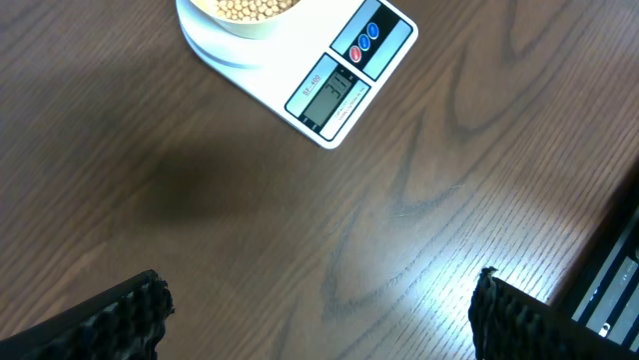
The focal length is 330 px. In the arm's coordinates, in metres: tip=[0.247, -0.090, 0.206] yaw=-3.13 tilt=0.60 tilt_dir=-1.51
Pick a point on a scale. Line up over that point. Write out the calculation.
Scale: pixel (314, 71)
Spot straight below the gripper: (328, 247)
Error right in the picture ~ -0.015 m
Error up in the picture ~ 0.163 m
Picture right, in the arm's axes = (cos(yaw), sin(yaw)) = (cos(-3.13), sin(-3.13)) = (-1.000, -0.012)
Picture up, in the arm's axes = (-sin(yaw), cos(yaw)) = (0.012, -1.000)
Move = error right * picture right + error up * picture up = -0.015 * (-1.000, -0.012) + 0.163 * (0.012, -1.000) = (0.017, -0.163) m
Goal = tip + move = (0.247, -0.090) + (0.017, -0.163) = (0.264, -0.253) m
Length of the move = sqrt(0.017**2 + (-0.163)**2) = 0.164 m
Already lined up (within 0.02 m)? 0.164 >= 0.02, so no
